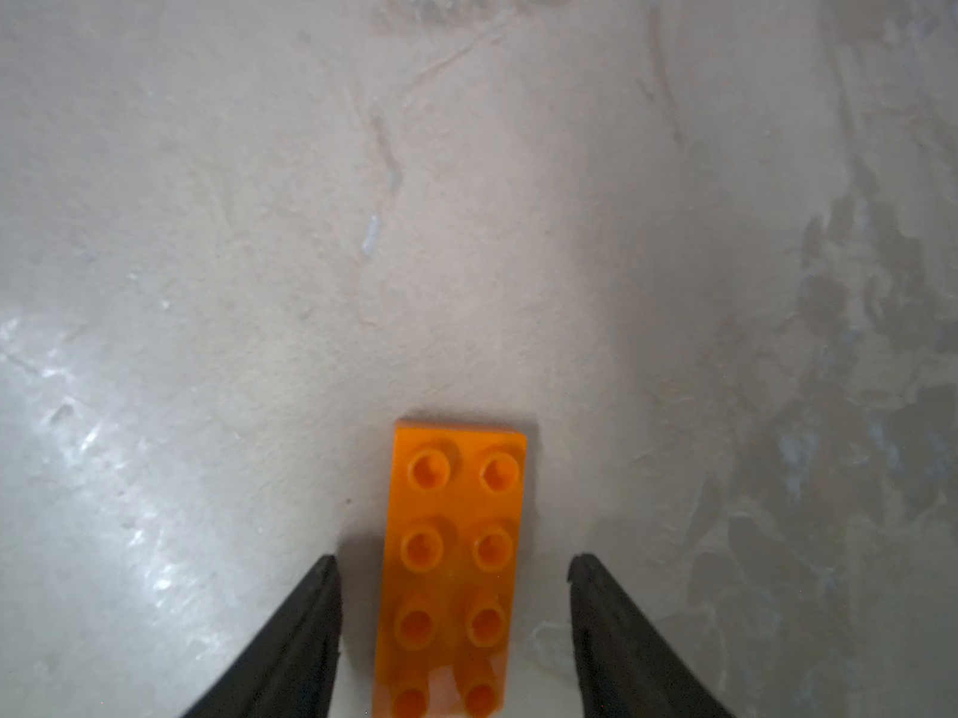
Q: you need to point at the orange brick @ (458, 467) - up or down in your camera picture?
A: Up
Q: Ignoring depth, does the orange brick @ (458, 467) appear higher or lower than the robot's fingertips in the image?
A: Higher
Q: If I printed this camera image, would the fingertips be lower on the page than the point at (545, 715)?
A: No
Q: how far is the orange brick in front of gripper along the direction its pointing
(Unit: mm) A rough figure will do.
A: 11 millimeters
